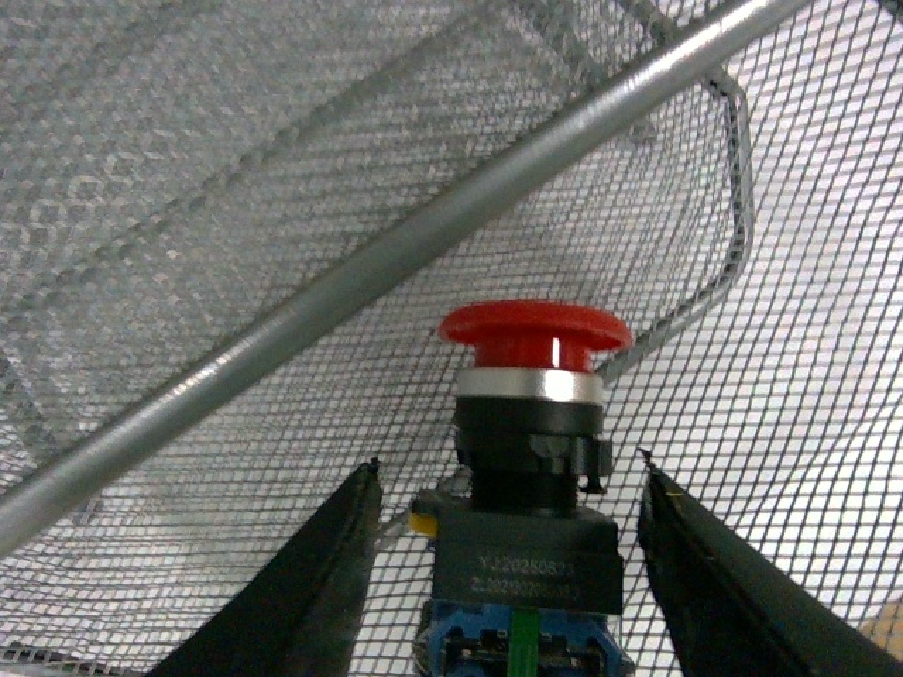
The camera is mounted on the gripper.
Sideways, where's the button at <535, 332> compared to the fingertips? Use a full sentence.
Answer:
Compared with the fingertips, the button at <535, 332> sits off to the side by 0.5cm to the right.
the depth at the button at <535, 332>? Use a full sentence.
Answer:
Seen from the camera, the button at <535, 332> lies at a depth of 9.0cm.
